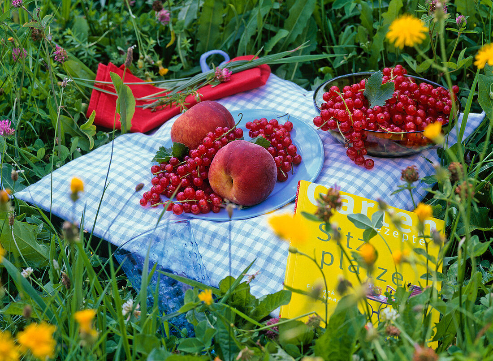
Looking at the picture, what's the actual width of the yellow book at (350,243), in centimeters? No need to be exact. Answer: about 19 cm
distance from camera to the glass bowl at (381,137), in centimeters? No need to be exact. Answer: about 80 cm
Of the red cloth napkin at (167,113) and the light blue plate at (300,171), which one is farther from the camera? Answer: the red cloth napkin
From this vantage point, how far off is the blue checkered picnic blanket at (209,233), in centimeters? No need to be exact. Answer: about 77 cm
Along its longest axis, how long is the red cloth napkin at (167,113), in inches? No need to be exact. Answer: about 12 in
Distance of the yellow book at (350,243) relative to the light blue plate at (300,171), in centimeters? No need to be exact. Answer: about 16 cm
